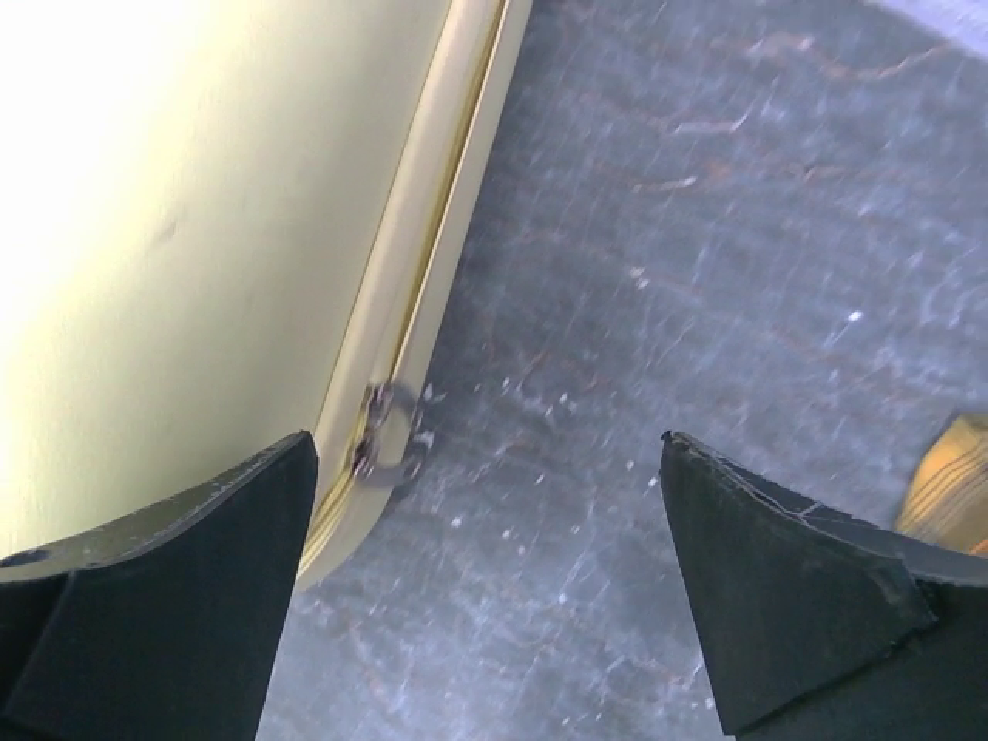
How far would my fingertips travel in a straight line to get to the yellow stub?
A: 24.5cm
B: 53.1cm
A
